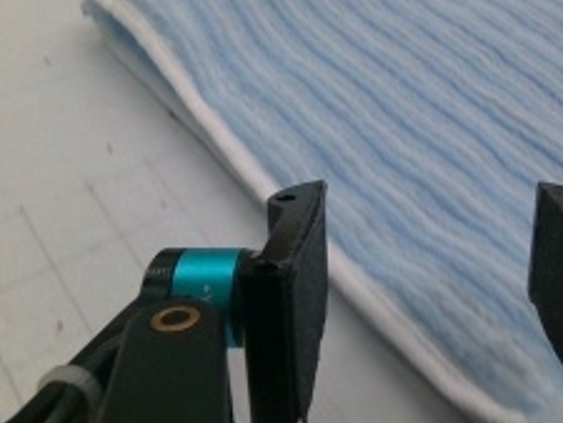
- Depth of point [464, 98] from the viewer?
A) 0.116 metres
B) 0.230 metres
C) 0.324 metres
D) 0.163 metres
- B)
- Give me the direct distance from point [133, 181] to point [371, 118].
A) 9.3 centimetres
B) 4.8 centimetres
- A)
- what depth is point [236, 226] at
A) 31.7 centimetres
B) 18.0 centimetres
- B)
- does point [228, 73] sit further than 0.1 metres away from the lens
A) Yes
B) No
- A)
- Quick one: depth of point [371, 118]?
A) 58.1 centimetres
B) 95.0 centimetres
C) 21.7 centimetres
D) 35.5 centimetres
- C)
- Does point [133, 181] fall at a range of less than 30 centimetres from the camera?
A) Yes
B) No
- A)
